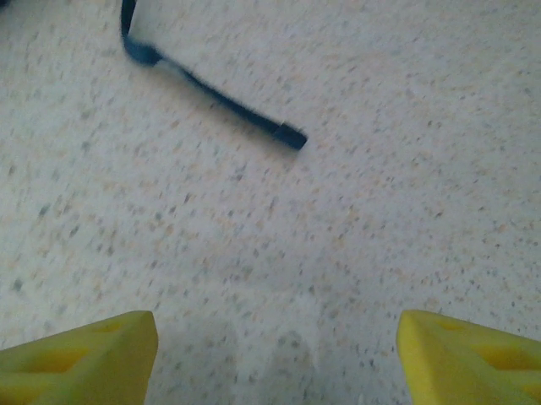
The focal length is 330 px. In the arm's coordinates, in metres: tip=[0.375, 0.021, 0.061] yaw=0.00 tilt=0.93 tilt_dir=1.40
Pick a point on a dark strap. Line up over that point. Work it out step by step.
Dark strap: pixel (145, 54)
Going straight down, the gripper lands at: (250, 340)
Error right in the picture ≈ -0.062 m
Error up in the picture ≈ 0.142 m
Picture right, in the arm's axes = (cos(yaw), sin(yaw)) = (cos(0.00), sin(0.00)) = (1.000, 0.000)
Picture up, in the arm's axes = (-sin(yaw), cos(yaw)) = (0.000, 1.000)
Move = error right × picture right + error up × picture up = -0.062 × (1.000, 0.000) + 0.142 × (0.000, 1.000) = (-0.062, 0.142) m
New position = tip + move = (0.375, 0.021) + (-0.062, 0.142) = (0.313, 0.163) m
Distance to move = √((-0.062)² + 0.142²) = 0.155 m
Lined up already (within 0.02 m)? 0.155 ≥ 0.02, so no
